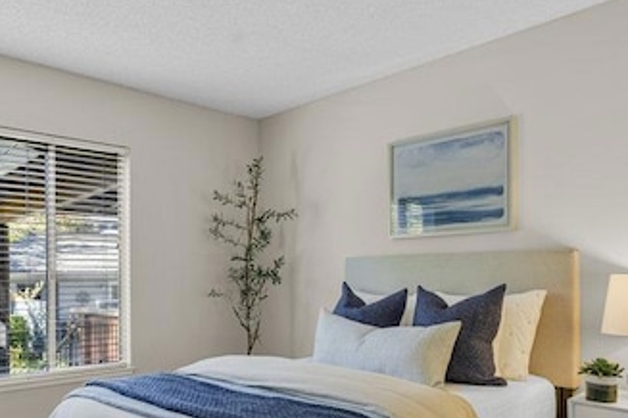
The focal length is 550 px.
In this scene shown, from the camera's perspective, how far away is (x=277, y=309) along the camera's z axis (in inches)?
179

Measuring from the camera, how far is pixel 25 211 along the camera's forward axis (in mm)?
3523

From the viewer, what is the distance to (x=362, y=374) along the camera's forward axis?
2.30m

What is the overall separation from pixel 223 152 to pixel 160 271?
1150 millimetres

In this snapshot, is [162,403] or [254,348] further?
[254,348]

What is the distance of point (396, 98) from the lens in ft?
12.8

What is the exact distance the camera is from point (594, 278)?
9.51ft

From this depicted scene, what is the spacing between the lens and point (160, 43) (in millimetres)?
3336

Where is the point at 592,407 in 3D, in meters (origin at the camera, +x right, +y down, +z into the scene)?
(1.22, 0.88, 2.39)

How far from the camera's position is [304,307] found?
14.3 feet

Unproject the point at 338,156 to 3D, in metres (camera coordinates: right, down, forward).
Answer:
(0.18, -0.38, 4.24)

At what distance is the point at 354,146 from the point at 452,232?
3.45 ft

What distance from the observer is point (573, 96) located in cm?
309

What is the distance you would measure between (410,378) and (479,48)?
6.84 ft

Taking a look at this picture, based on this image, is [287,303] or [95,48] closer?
[95,48]

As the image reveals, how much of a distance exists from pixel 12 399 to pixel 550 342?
3212 millimetres

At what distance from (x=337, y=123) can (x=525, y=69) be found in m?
1.43

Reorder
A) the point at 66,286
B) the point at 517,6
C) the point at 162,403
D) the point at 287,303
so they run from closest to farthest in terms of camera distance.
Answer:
the point at 162,403 → the point at 517,6 → the point at 66,286 → the point at 287,303

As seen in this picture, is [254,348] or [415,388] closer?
[415,388]

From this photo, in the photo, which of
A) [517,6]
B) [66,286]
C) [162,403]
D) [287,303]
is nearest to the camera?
[162,403]

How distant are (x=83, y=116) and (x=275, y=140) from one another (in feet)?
5.20

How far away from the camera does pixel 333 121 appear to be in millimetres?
4311

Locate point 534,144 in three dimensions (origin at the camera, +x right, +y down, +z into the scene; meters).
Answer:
(1.22, -0.34, 3.21)
